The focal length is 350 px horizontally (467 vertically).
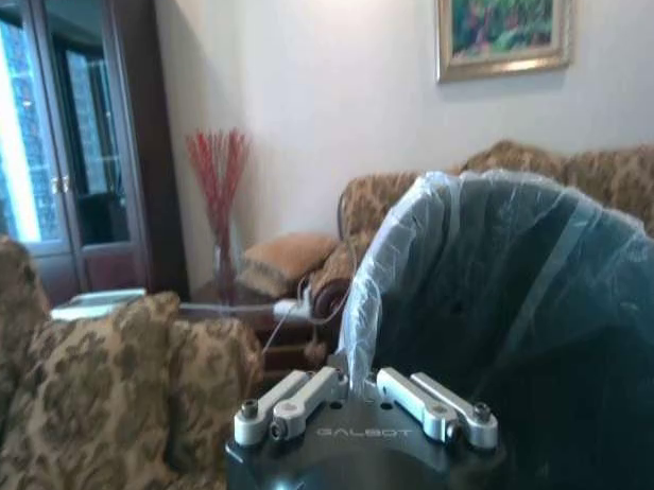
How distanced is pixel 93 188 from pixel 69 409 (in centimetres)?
148.8

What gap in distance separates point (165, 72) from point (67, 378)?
1.835 meters

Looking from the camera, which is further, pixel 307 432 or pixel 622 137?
pixel 622 137

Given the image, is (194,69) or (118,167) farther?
(194,69)

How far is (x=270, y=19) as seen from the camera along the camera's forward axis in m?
2.194

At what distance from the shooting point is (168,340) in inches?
37.79

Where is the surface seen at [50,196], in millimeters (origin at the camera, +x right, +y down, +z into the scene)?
(-1595, -209, 2035)

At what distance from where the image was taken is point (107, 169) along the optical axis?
79.39 inches

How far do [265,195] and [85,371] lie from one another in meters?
1.519

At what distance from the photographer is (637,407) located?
0.222 m

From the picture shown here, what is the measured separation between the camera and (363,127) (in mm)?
2198

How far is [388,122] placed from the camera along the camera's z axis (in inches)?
85.82

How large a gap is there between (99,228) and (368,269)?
7.505 ft

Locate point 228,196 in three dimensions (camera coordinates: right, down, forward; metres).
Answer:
(-0.613, -0.229, 2.201)

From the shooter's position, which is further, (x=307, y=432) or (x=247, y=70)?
(x=247, y=70)

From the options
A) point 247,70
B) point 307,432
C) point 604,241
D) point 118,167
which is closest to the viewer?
point 307,432

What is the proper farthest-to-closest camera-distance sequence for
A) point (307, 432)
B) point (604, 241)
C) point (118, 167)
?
point (118, 167) > point (604, 241) > point (307, 432)

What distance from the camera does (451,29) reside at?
6.830 feet

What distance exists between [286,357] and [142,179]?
46.11 inches

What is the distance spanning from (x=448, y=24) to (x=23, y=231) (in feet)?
8.843

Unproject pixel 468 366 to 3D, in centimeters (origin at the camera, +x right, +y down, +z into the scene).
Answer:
(11.5, 7.4, 27.4)

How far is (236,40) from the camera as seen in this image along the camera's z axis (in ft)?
7.315

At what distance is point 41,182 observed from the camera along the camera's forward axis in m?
2.038
